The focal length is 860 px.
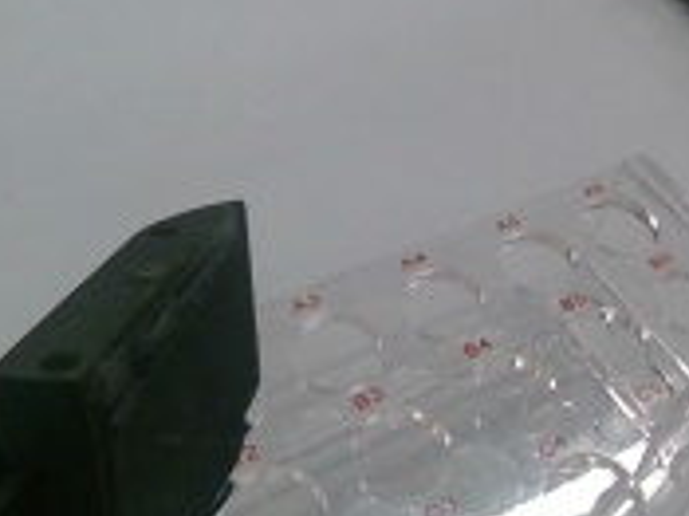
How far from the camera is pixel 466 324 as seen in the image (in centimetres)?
16.9

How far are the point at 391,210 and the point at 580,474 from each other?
0.146m

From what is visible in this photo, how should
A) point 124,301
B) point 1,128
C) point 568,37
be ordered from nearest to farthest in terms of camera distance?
point 124,301 → point 1,128 → point 568,37

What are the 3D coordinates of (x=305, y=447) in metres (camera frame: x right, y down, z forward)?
(-0.006, 0.033, 0.151)

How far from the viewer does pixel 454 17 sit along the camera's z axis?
354mm

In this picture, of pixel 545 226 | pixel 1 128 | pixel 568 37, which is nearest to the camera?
pixel 545 226

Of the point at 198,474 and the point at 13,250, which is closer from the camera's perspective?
the point at 198,474

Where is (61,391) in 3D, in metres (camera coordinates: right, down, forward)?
(-0.021, 0.010, 0.068)

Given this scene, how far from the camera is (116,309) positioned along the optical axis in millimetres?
78

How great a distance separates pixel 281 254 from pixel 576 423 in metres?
0.132

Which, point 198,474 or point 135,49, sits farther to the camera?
point 135,49

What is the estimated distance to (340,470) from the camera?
0.487 feet

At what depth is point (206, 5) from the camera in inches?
13.66

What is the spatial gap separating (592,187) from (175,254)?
0.424 ft

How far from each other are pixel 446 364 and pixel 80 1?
0.247 meters

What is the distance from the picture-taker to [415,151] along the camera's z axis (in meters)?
0.300

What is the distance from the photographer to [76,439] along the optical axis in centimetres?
6.9

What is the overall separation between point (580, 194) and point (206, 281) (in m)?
0.126

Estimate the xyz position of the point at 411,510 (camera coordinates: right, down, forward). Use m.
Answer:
(0.012, 0.042, 0.145)

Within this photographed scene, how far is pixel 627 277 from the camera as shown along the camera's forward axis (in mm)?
177

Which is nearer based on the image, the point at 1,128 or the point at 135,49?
the point at 1,128

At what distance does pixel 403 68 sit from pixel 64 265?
0.473 ft

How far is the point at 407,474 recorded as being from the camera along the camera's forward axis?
0.148m
